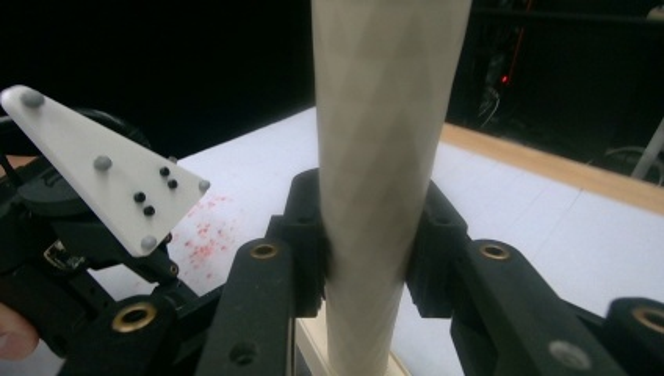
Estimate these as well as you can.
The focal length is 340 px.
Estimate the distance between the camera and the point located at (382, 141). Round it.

6 cm.

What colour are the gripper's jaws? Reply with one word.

Black

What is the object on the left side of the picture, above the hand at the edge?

It is a flat, white, roughly triangular piece with grey and black round dots on it, attached to black equipment.

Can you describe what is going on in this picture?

A black gripper is holding a tall, pale cylinder with a faint diamond pattern above a white tabletop. To the left is a white triangular piece with grey and black round dots, next to some black equipment and part of a person's hand. The background is mostly dark, with a small red light at the upper right.

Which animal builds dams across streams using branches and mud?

The beaver

